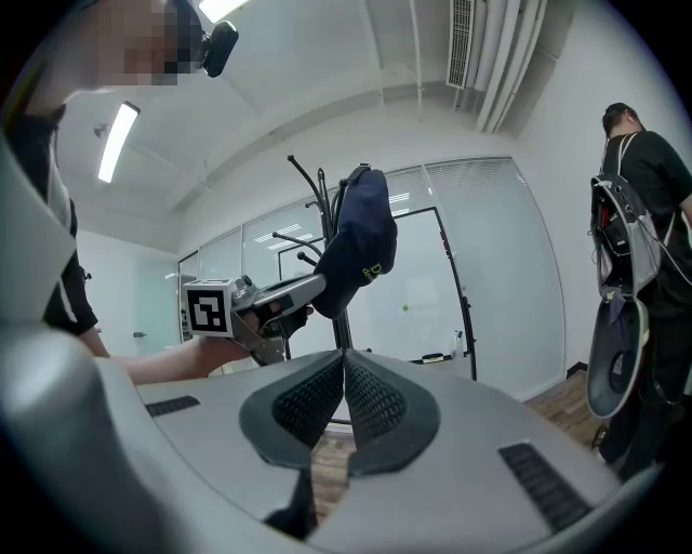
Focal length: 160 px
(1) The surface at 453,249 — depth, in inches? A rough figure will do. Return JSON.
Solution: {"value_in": 46}
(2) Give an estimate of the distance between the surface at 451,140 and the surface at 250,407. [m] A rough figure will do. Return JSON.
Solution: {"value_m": 2.16}
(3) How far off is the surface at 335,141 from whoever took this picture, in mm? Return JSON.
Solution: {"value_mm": 1571}
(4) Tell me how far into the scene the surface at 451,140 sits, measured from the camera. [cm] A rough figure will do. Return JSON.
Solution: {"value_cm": 122}
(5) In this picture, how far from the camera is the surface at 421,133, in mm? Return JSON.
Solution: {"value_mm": 1315}
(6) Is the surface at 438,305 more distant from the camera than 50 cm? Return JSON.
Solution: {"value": true}
